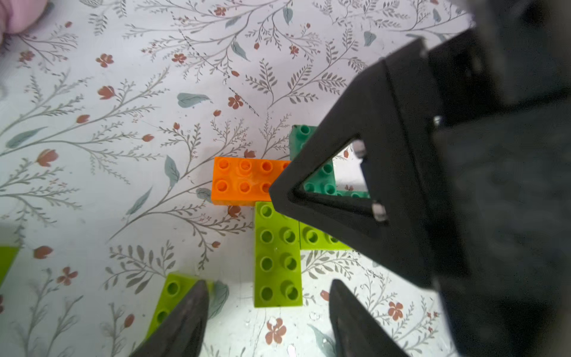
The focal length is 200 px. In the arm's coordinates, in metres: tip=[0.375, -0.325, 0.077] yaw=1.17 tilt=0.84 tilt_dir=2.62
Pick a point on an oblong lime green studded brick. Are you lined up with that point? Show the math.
Oblong lime green studded brick: pixel (277, 256)
Spot straight below the gripper: (264, 281)
Gap right in the picture: about 0.008 m
Gap up in the picture: about 0.013 m
Picture right, in the arm's axes = (cos(yaw), sin(yaw)) = (cos(1.17), sin(1.17)) = (0.390, 0.921)
Picture up, in the arm's axes = (-sin(yaw), cos(yaw)) = (-0.921, 0.390)
Move = gap right * picture right + gap up * picture up = 0.008 * (0.390, 0.921) + 0.013 * (-0.921, 0.390) = (-0.009, 0.012) m
New position = tip + move = (0.375, -0.325) + (-0.009, 0.012) = (0.366, -0.313) m
Length of the move = sqrt((-0.009)^2 + 0.012^2) = 0.015 m
Lined up (within 0.02 m)? 0.015 < 0.02, so yes
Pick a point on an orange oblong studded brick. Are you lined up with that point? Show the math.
Orange oblong studded brick: pixel (244, 180)
Spot straight below the gripper: (264, 281)
Gap right in the picture: about -0.017 m
Gap up in the picture: about 0.065 m
Picture right, in the arm's axes = (cos(yaw), sin(yaw)) = (cos(1.17), sin(1.17)) = (0.390, 0.921)
Picture up, in the arm's axes = (-sin(yaw), cos(yaw)) = (-0.921, 0.390)
Move = gap right * picture right + gap up * picture up = -0.017 * (0.390, 0.921) + 0.065 * (-0.921, 0.390) = (-0.066, 0.010) m
New position = tip + move = (0.375, -0.325) + (-0.066, 0.010) = (0.309, -0.315) m
Length of the move = sqrt((-0.066)^2 + 0.010^2) = 0.067 m
Lined up (within 0.02 m)? 0.067 >= 0.02, so no
